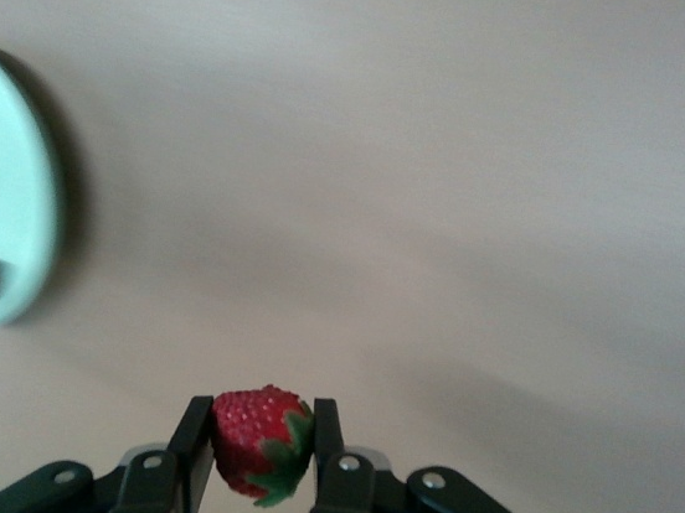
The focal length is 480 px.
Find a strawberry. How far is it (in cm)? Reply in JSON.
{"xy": [259, 444], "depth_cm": 13.1}
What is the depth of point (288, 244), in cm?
27.0
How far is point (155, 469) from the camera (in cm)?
11.4
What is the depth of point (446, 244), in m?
0.24
